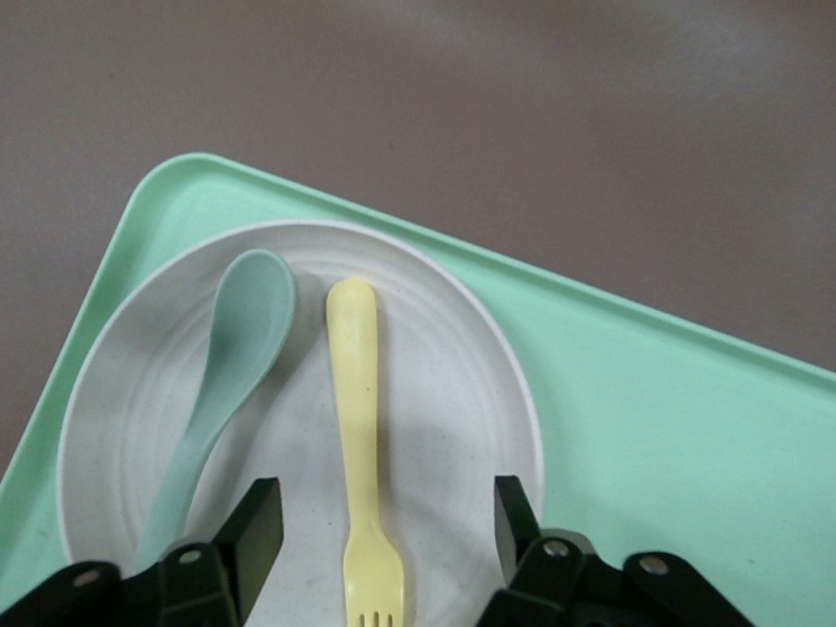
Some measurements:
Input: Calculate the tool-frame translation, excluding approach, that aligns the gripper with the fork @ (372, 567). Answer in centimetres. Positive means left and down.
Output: 0.8, 4.2
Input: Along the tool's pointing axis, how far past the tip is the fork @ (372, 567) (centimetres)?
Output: 2.8
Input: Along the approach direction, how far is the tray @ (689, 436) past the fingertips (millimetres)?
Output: 34
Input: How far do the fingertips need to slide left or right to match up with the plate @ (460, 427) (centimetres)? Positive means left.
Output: -2.7
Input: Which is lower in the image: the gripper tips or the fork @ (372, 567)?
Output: The fork @ (372, 567)
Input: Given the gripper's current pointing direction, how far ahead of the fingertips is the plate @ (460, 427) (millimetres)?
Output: 44
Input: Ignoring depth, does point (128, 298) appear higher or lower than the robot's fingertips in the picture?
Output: Higher
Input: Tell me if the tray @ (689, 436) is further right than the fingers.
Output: Yes
